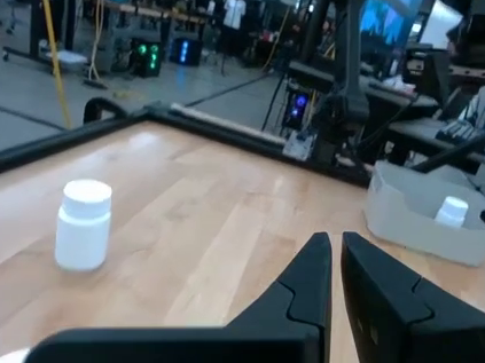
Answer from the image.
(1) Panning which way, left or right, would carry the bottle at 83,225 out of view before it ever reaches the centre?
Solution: right
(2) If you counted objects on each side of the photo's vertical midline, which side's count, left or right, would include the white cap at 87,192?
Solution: left
